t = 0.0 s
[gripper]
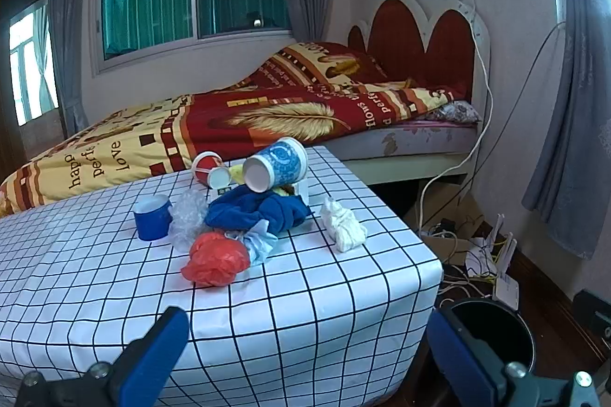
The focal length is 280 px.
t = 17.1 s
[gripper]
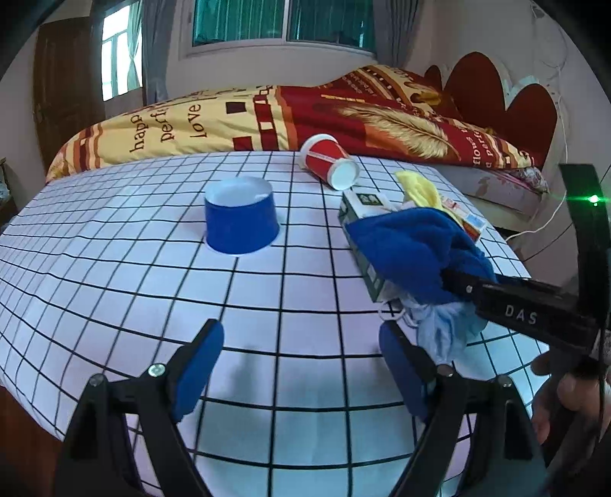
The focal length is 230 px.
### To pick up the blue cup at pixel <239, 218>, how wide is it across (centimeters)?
Around 7.1 centimetres across.

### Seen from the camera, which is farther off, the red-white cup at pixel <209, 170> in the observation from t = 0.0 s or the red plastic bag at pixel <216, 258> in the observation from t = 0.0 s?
The red-white cup is further.

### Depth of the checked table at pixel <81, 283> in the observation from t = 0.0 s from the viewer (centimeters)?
Looks like 33.4 centimetres.

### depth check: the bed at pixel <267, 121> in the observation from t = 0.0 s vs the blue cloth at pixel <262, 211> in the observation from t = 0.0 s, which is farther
The bed lies farther out.

